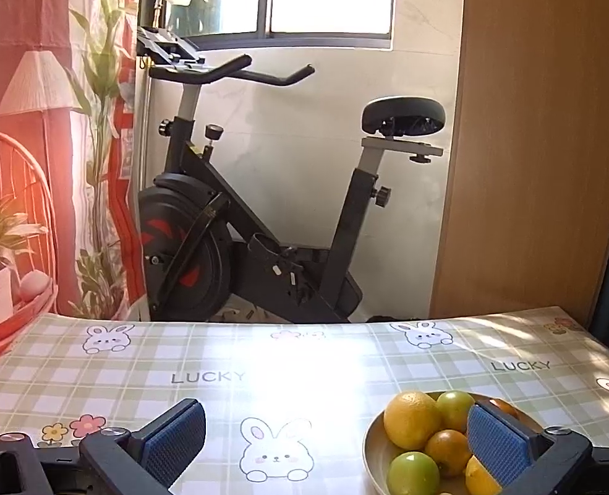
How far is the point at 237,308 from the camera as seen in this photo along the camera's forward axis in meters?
1.539

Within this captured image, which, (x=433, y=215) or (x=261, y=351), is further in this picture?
(x=433, y=215)

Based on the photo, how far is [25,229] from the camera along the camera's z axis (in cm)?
72.9

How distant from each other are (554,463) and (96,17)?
1.124m

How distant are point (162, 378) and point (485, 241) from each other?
1.857 ft

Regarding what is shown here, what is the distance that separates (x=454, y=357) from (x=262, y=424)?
0.906 feet

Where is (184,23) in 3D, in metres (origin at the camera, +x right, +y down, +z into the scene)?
(-0.474, -0.883, 1.620)

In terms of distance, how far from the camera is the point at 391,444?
0.414 m

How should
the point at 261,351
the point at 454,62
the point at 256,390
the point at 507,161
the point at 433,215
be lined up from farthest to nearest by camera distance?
the point at 433,215 > the point at 454,62 > the point at 507,161 > the point at 261,351 > the point at 256,390

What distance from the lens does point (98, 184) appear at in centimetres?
106.6

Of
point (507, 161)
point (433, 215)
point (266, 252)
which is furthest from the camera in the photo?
point (433, 215)

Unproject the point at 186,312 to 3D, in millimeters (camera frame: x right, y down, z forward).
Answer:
(-380, 203, 1443)

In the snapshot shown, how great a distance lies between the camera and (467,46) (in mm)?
682

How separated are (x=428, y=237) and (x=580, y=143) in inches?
33.42

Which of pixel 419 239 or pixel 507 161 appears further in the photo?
pixel 419 239

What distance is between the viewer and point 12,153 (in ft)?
2.237

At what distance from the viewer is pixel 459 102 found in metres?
0.714

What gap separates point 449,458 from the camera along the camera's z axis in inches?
13.86

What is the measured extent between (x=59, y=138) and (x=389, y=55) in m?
0.945

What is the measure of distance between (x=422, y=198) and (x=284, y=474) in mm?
1201

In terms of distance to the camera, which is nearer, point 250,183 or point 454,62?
point 454,62

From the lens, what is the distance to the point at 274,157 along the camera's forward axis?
1.540 meters

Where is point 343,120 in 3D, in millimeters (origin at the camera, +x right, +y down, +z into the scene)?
(119, -402, 1428)
